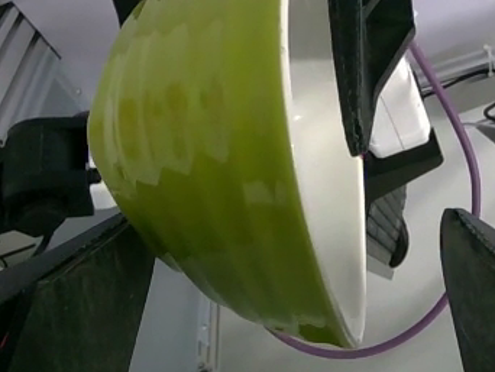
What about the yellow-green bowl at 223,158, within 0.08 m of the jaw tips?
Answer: Yes
